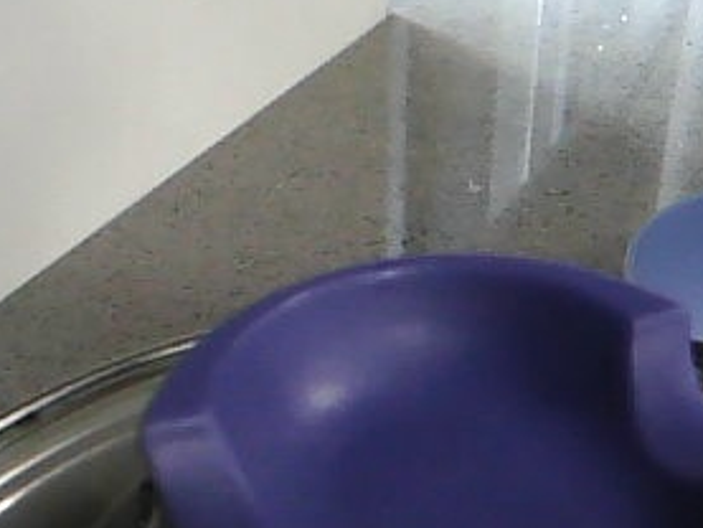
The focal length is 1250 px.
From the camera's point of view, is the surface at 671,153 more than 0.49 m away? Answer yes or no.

Yes

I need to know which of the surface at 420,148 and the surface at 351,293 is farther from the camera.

The surface at 420,148

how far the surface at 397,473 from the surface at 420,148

Around 0.499 m

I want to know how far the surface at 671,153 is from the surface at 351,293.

Around 0.515 m

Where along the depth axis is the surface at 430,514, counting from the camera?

Around 0.117 m

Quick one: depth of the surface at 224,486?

Around 0.110 m

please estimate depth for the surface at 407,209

Around 0.563 m

